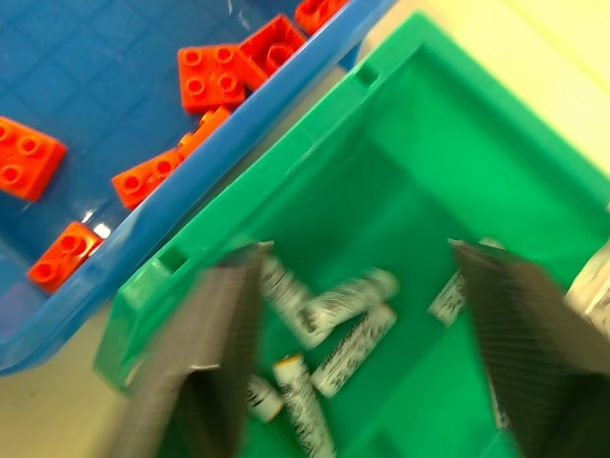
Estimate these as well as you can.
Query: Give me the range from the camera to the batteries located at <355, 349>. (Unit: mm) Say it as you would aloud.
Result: One hundred eighty-one millimetres.
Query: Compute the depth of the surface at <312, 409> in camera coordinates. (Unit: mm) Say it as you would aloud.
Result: One hundred seventy-one millimetres.
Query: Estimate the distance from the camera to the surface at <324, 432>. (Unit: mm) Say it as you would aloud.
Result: One hundred seventy-three millimetres.
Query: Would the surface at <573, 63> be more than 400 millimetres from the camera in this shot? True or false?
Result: False.
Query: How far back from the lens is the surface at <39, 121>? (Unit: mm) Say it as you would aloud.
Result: One hundred ninety-two millimetres.
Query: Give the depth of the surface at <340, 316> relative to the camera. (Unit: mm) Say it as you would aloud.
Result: One hundred seventy-seven millimetres.
